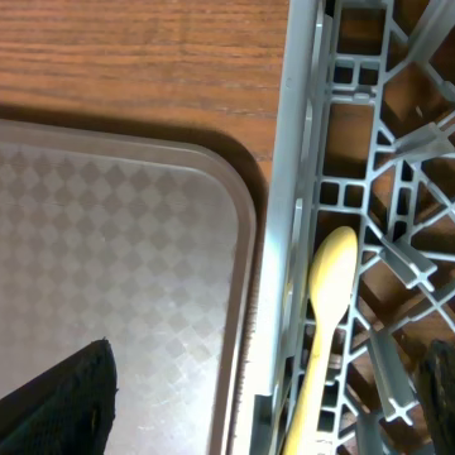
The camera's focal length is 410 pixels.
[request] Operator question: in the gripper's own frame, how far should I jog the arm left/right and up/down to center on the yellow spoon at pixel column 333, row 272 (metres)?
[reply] 0.036 metres right, 0.040 metres down
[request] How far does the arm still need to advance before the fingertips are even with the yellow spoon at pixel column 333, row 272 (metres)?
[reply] 0.114 metres
